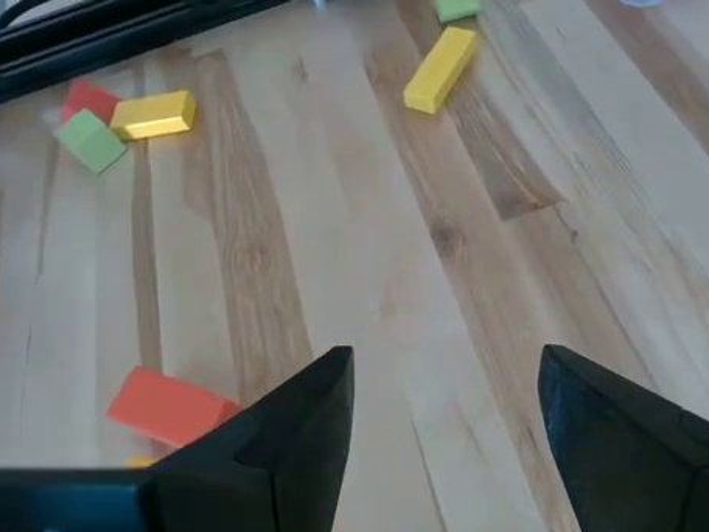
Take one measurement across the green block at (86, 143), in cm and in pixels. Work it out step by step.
Real size ~ 3.2 cm
Edges: (75, 155), (105, 125)
Apparent size = sqrt((105 - 75)**2 + (155 - 125)**2) = 42 px
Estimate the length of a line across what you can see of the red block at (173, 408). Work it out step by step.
Real size ~ 3.0 cm
Edges: (161, 441), (184, 383)
Apparent size = sqrt((184 - 161)**2 + (441 - 383)**2) = 62 px
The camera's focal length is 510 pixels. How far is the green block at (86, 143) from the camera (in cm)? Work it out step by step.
Depth = focal length * real size / apparent size = 510 * 3.2 / 42 = 38.9 cm
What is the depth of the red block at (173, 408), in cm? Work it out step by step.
Depth = focal length * real size / apparent size = 510 * 3.0 / 62 = 24.7 cm
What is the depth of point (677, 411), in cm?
7.4
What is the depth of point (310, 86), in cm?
39.2
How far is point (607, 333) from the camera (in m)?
0.267
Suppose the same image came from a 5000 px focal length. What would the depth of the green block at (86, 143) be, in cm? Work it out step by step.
Depth = focal length * real size / apparent size = 5000 * 3.2 / 42 = 381.0 cm
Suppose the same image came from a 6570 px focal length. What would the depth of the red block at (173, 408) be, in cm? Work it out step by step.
Depth = focal length * real size / apparent size = 6570 * 3.0 / 62 = 317.9 cm
